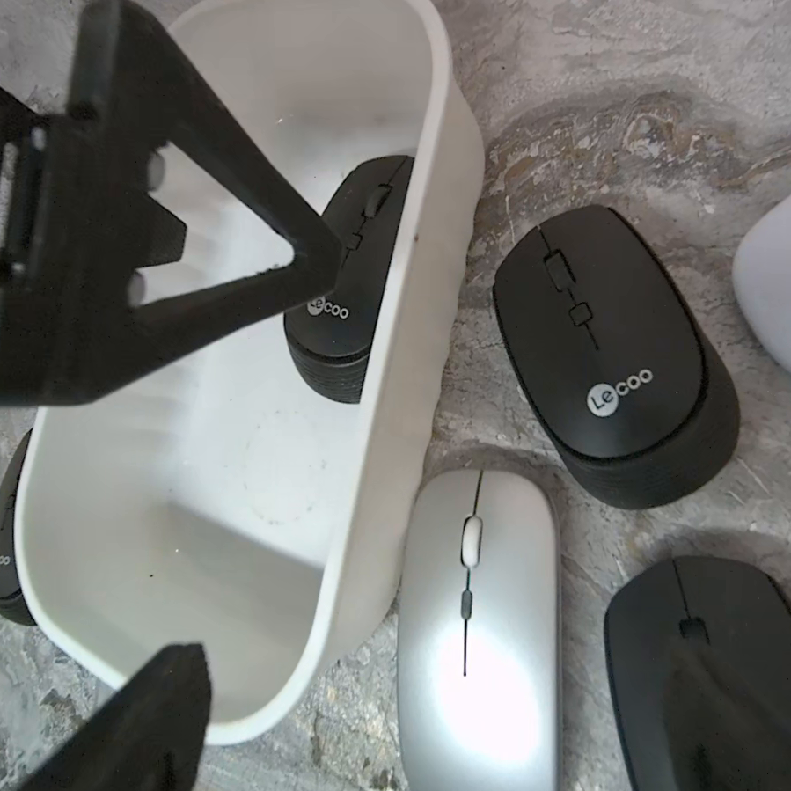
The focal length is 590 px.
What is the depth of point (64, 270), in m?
0.107
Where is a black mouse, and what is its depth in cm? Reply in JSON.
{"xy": [627, 386], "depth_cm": 17.8}
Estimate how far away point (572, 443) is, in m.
0.186
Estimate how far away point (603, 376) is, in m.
0.182
